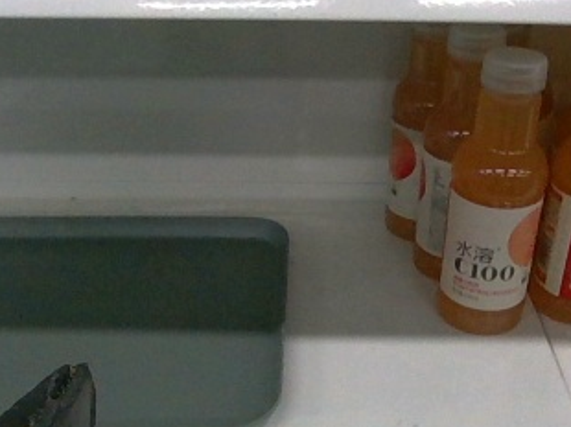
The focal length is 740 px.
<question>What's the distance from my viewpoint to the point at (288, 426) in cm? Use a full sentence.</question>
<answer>From the viewpoint of this photo, the point at (288, 426) is 44.5 cm away.</answer>
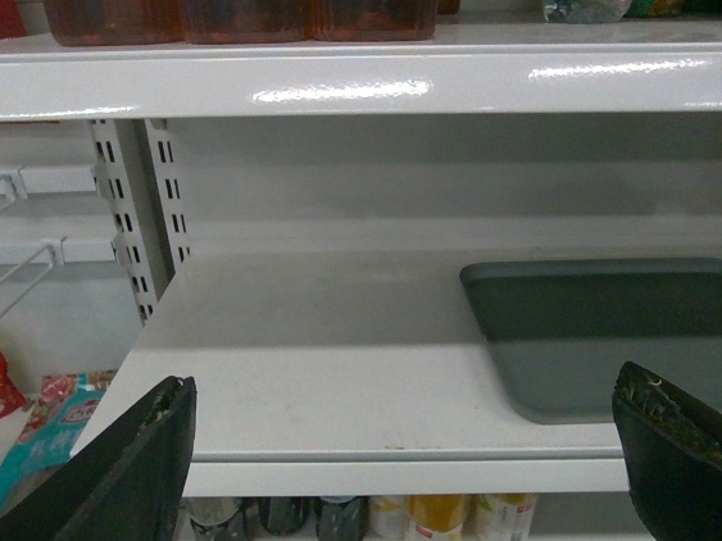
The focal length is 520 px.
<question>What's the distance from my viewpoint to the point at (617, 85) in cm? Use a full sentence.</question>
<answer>From the viewpoint of this photo, the point at (617, 85) is 24.2 cm away.</answer>
